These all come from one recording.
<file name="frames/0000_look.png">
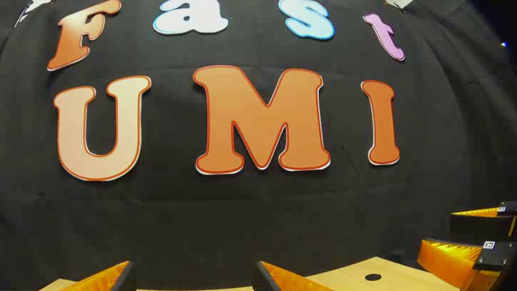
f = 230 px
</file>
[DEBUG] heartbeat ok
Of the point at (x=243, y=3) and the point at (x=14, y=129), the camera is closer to the point at (x=14, y=129).
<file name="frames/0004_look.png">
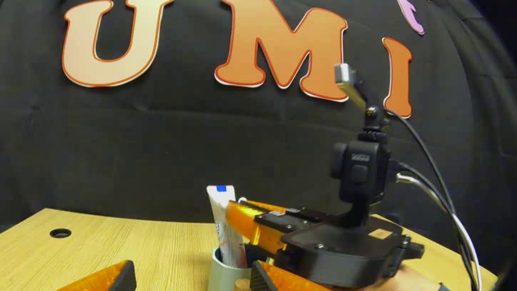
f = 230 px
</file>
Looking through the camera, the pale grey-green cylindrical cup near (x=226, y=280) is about 0.245 m away.
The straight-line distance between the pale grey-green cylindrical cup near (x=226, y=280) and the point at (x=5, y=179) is 0.716 m.
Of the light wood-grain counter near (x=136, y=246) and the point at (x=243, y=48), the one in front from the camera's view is the light wood-grain counter near (x=136, y=246).
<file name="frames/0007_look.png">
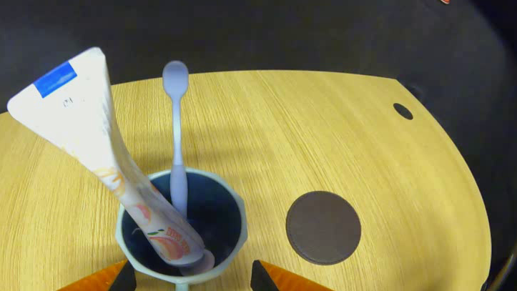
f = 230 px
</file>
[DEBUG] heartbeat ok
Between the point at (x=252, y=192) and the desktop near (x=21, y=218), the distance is 0.317 m.
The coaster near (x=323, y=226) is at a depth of 0.250 m.
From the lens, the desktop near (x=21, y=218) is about 0.162 m away.
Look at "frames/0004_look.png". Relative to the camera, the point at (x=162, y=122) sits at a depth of 0.525 m.
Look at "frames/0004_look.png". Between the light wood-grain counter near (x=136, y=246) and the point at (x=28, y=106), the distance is 0.548 m.
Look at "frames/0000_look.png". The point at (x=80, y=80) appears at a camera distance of 0.486 m.
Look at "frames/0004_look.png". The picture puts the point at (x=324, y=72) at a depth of 0.622 m.
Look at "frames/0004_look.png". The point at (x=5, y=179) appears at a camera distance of 0.351 m.
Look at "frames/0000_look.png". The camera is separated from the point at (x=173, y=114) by 0.548 m.
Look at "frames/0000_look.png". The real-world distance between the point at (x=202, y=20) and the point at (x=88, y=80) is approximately 0.401 m.
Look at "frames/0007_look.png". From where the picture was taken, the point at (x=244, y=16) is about 0.327 m away.
